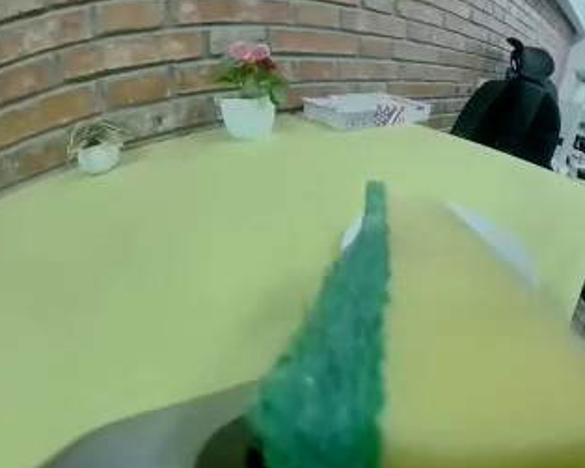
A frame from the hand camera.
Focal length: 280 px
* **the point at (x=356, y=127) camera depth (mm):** 493
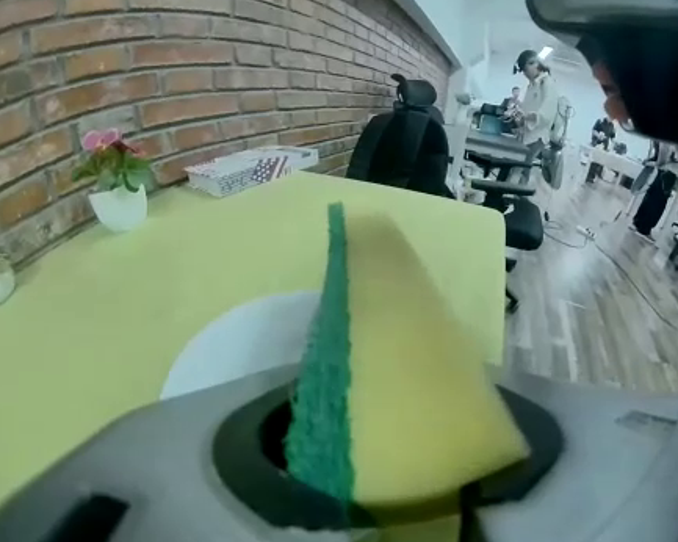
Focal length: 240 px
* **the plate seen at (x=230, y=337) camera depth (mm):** 156
